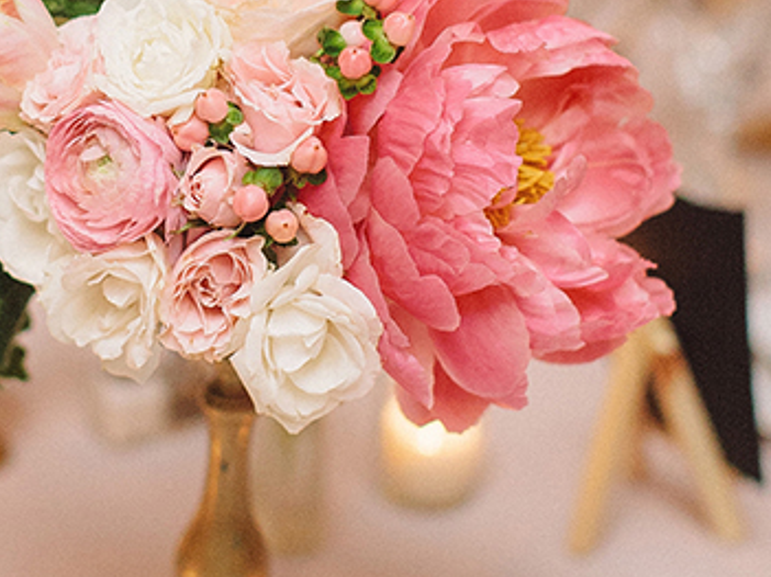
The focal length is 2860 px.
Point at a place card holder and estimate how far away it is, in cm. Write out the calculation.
Position in the image: (684, 376)
Endpoints: (591, 547), (714, 209)
Size in the image = √((714 − 591)² + (547 − 209)²) = 360 px
True size ≈ 13.0 cm
Distance from the camera = focal length × true size / size in the image = 2860 × 13.0 / 360 = 103.3 cm
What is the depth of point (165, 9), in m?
0.806
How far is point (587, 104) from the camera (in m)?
0.840
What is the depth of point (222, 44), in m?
0.806
